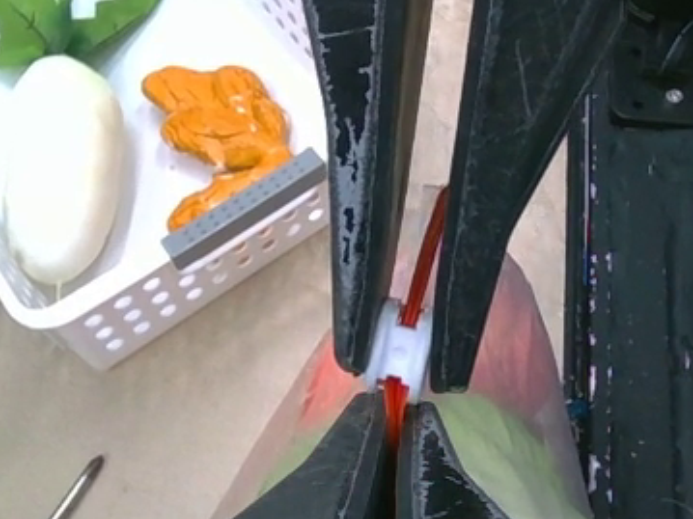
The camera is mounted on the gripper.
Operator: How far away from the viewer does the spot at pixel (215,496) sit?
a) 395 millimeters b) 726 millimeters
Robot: a)
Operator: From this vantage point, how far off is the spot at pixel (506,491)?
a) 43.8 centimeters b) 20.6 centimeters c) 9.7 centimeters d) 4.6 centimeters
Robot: b)
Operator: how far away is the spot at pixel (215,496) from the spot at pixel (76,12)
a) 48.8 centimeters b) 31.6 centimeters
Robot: b)
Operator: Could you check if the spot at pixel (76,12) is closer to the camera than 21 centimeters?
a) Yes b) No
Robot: b)
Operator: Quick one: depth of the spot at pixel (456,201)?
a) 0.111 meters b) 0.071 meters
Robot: a)
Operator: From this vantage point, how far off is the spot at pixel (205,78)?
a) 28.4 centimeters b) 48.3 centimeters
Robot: b)
